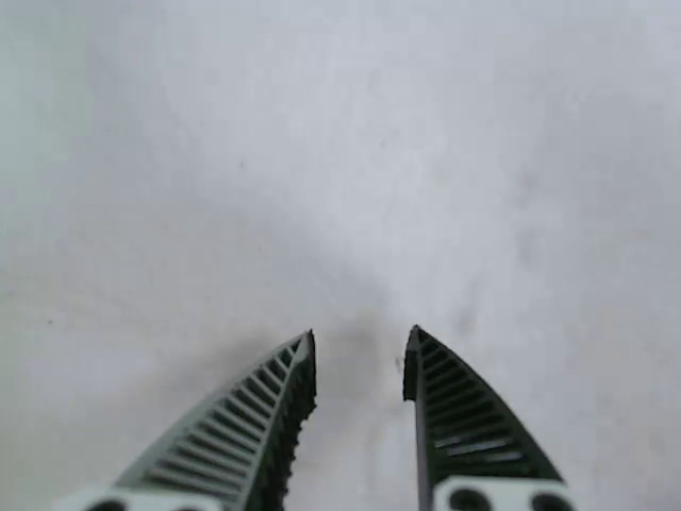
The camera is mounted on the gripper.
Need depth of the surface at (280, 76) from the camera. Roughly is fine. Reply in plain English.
Looking through the camera, the surface at (280, 76) is about 17 centimeters away.

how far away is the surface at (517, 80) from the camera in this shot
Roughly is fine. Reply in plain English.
Along the camera's viewing axis, the surface at (517, 80) is 17 centimeters out.

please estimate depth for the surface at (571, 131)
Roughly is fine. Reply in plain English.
The surface at (571, 131) has a depth from the camera of 17 centimeters.

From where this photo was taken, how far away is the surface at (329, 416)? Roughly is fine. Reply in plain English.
The surface at (329, 416) is at a depth of 17 centimeters.

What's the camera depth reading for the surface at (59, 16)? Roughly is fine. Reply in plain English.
Relative to the camera, the surface at (59, 16) sits at a depth of 16 centimeters.

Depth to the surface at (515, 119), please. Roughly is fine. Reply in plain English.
In this image, the depth of the surface at (515, 119) is roughly 17 centimeters.

